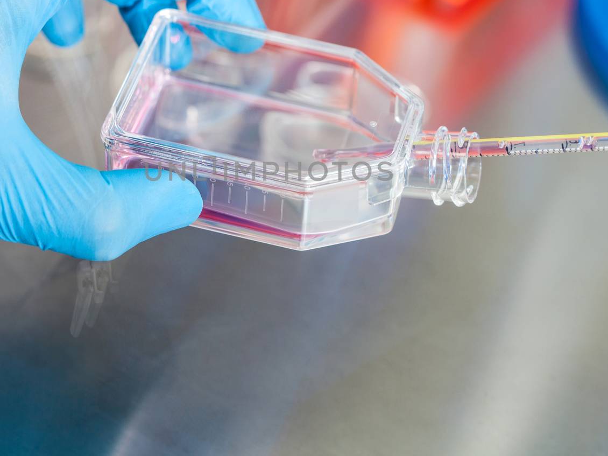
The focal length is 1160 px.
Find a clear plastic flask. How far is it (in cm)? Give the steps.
Position in the image: (281, 134)
Edges: (120, 90), (477, 188)
Apparent size = sqrt((477 - 120)^2 + (188 - 90)^2) = 370 px
Actual size ≈ 8.4 cm
Depth = focal length * actual size / apparent size = 1160 * 8.4 / 370 = 26.3 cm
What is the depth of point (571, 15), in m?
0.309
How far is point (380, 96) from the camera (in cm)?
26.3
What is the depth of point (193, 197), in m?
0.241
